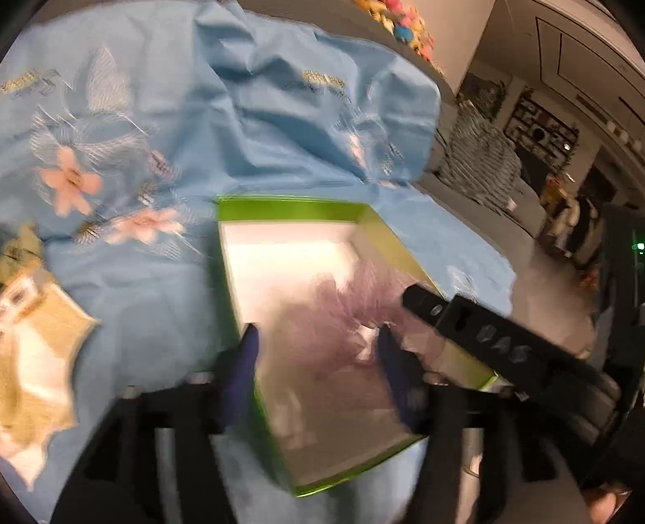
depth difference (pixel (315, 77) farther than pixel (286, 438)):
0.180 metres
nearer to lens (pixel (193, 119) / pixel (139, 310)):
pixel (139, 310)
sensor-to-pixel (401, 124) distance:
0.528 metres
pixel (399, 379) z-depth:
0.084 metres
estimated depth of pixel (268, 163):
0.426 metres
